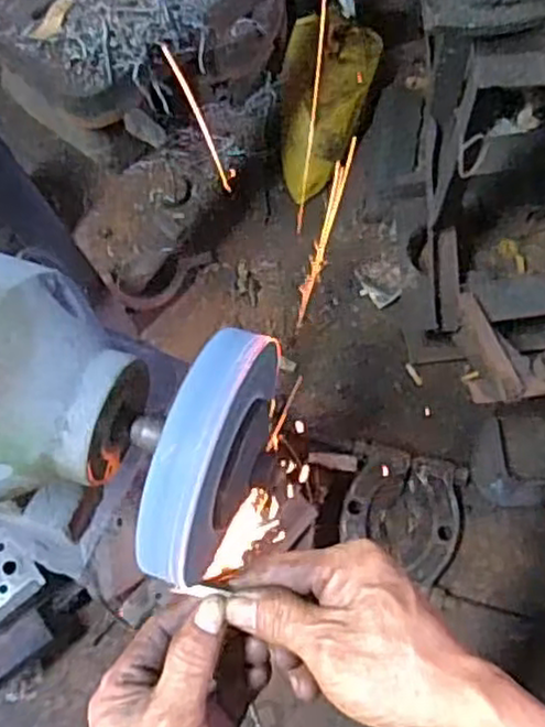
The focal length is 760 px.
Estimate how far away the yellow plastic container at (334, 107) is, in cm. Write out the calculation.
Edges: (351, 20), (295, 206)
Real span: about 37.7 cm
Apparent span = sqrt((351 - 295)^2 + (206 - 20)^2) = 194 px
Distance = focal length * real span / apparent span = 760 * 37.7 / 194 = 147.7 cm
